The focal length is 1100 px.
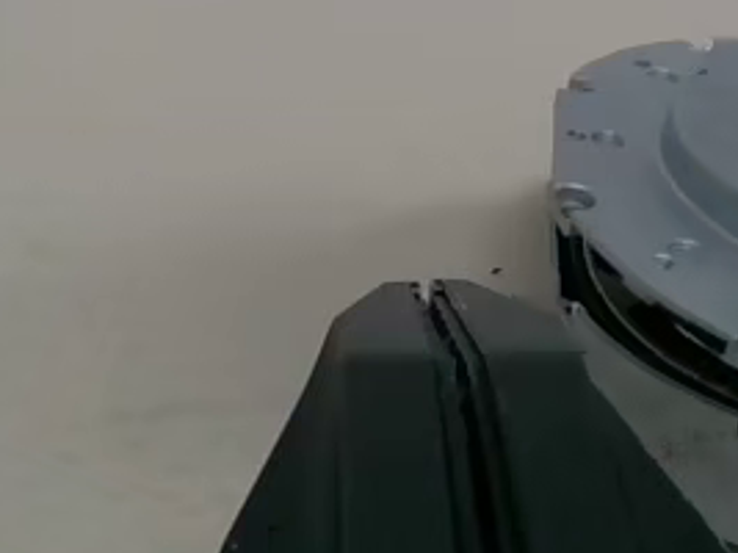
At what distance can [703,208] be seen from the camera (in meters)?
0.156

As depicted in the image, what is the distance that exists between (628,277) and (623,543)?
89mm

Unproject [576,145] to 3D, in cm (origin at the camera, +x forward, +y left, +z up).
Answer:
(17.1, -3.2, 2.1)

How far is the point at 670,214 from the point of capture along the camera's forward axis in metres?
0.157

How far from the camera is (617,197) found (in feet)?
0.525

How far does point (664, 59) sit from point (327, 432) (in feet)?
0.440

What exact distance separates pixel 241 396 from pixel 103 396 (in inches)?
0.90

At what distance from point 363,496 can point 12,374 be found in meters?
0.132

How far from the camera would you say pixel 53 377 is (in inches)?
7.18

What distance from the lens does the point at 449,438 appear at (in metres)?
0.071

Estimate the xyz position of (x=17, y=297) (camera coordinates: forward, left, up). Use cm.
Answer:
(19.9, 6.5, -0.4)

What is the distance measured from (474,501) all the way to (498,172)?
168 millimetres

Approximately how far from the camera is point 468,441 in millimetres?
71

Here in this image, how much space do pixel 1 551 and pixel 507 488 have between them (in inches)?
4.30

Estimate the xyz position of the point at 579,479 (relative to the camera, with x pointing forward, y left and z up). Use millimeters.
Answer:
(68, -13, -12)

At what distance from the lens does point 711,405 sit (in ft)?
0.481

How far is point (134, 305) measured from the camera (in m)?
0.197

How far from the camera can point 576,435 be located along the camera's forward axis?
7.1 cm
